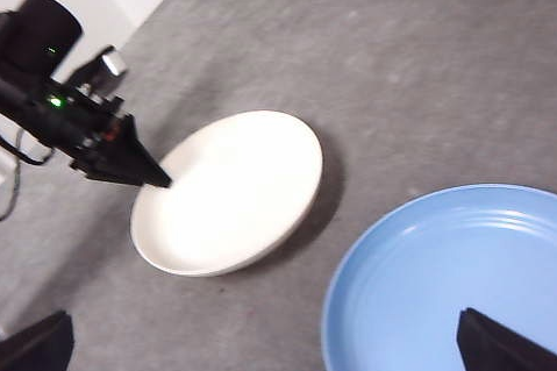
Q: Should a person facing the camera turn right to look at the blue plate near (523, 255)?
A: No
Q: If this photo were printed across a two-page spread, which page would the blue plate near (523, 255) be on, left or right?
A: Right
